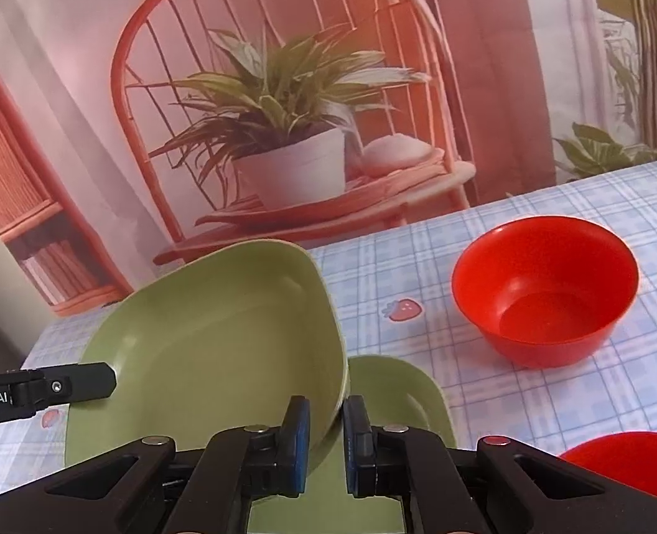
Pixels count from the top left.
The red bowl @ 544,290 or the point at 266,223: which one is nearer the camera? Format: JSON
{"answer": "red bowl @ 544,290"}
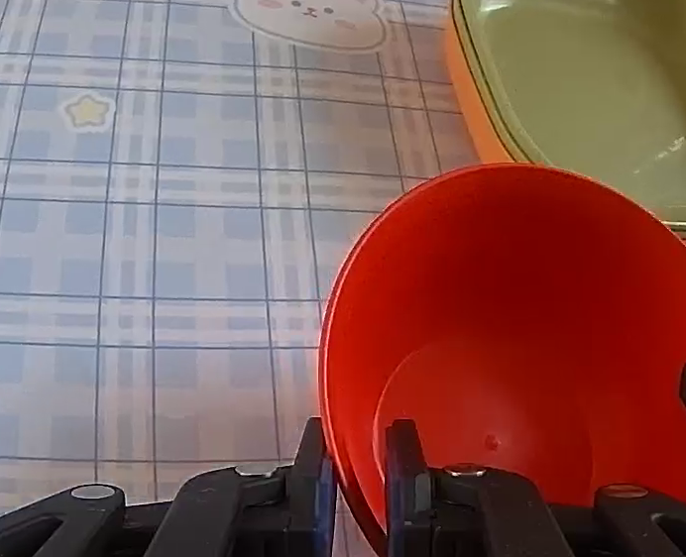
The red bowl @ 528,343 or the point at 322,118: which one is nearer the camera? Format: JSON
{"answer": "red bowl @ 528,343"}
